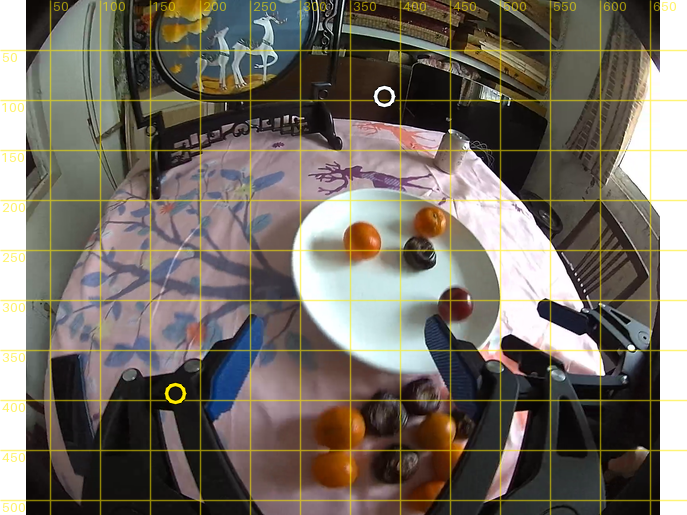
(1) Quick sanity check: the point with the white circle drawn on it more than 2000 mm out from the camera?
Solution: no
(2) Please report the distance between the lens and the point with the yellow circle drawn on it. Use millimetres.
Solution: 53 mm
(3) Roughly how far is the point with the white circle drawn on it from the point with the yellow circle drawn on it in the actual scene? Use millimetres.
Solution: 1232 mm
